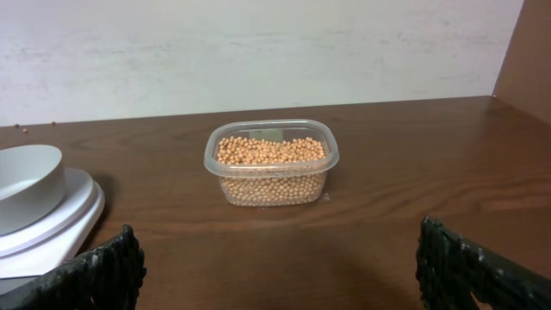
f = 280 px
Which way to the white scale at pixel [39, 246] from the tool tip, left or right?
Left for the white scale at pixel [39, 246].
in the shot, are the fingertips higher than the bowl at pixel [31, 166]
No.
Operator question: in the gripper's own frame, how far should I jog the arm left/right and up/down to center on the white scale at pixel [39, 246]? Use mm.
The gripper should go 237 millimeters left and 131 millimeters down.
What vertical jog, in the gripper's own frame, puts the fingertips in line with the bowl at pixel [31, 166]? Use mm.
The up/down move of the end effector in its own frame that lines it up with the bowl at pixel [31, 166] is 83 millimeters down.
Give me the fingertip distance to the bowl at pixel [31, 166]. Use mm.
It measures 381 millimeters.
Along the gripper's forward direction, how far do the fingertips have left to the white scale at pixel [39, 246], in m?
0.142 meters forward.
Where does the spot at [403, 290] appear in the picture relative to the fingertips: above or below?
The spot at [403, 290] appears below the fingertips in the picture.
